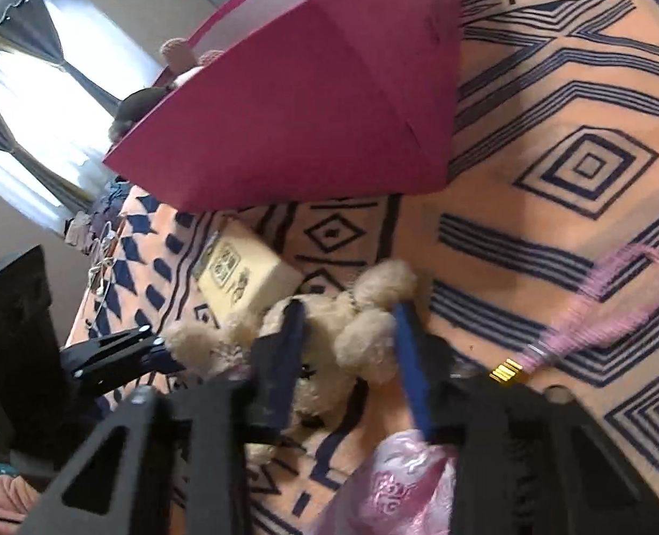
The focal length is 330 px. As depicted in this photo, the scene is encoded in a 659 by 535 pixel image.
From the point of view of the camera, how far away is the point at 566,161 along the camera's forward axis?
11.0 centimetres

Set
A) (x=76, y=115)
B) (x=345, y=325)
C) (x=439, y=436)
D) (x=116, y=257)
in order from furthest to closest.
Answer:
(x=76, y=115) > (x=116, y=257) > (x=345, y=325) > (x=439, y=436)

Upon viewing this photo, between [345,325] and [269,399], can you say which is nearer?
[269,399]

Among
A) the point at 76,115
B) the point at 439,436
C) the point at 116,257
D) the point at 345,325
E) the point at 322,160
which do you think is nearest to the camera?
the point at 439,436

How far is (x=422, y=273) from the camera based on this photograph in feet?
0.456

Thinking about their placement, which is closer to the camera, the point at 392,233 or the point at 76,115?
the point at 392,233

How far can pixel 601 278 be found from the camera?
90mm

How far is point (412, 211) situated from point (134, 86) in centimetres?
280.5

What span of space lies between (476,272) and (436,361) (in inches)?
2.23

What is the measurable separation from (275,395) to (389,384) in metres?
0.065

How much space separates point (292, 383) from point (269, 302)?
0.286 feet

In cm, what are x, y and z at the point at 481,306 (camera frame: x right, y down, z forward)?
(5.8, 1.6, 11.8)

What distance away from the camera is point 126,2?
1.488 m

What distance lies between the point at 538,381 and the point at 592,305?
3.3 cm

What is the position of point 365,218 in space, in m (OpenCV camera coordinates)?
(0.019, -0.026, 0.170)

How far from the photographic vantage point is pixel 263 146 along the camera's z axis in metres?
0.154

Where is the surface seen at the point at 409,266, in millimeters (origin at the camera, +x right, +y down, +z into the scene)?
(36, 0, 144)

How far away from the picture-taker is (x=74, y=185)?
1.804 metres

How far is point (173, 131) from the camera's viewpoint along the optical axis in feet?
0.526

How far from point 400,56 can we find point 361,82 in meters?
0.028

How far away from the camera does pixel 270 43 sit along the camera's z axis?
0.089 meters

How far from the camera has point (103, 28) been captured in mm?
1510
